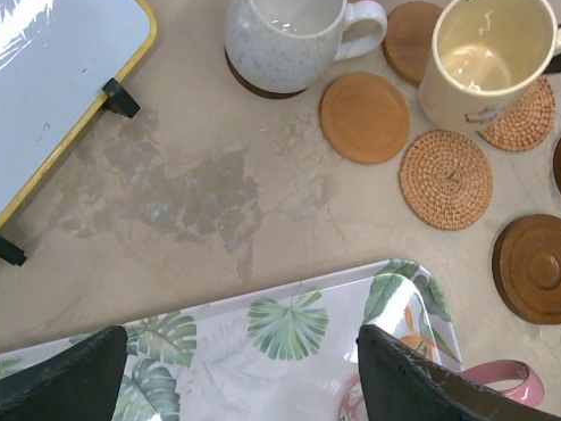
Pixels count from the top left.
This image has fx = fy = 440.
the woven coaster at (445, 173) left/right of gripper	right
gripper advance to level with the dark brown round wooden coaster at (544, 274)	19.9 cm
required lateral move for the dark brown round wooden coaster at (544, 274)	right
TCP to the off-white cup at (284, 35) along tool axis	25.1 cm
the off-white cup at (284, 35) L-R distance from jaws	right: 2.3 cm
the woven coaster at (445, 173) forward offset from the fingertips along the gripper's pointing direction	26.8 cm
